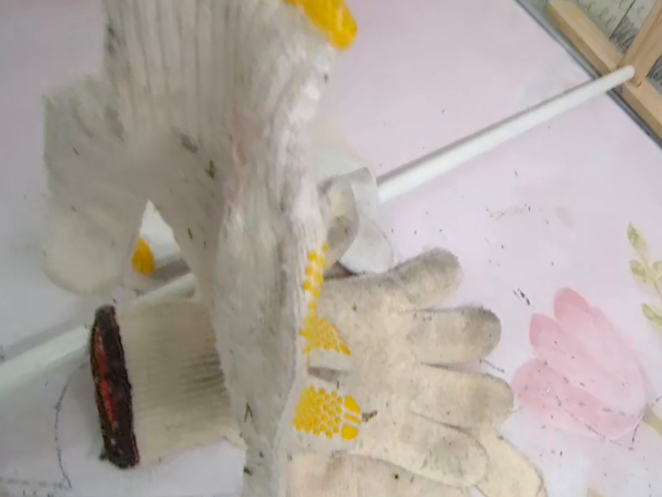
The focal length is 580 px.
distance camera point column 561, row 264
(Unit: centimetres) 40.4 centimetres
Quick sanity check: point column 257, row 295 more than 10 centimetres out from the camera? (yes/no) yes
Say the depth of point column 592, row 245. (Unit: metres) 0.420 metres
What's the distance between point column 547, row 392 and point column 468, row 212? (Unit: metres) 0.133 metres
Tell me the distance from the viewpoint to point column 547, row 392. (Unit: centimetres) 34.8 centimetres
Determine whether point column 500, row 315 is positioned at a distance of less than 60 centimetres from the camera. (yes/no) yes
